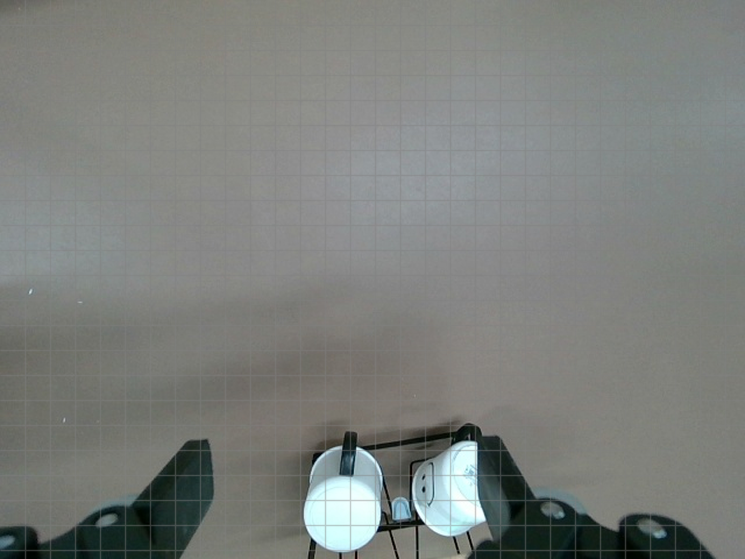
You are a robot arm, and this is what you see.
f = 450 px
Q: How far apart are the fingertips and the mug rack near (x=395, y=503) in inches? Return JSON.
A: {"result_in": 16.1}
